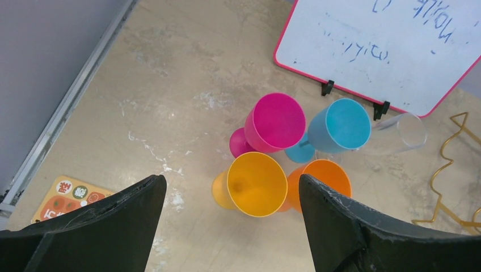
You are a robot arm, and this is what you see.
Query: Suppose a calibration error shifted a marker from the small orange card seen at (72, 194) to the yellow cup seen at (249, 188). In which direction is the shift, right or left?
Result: right
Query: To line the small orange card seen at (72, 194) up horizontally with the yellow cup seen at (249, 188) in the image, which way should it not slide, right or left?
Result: left
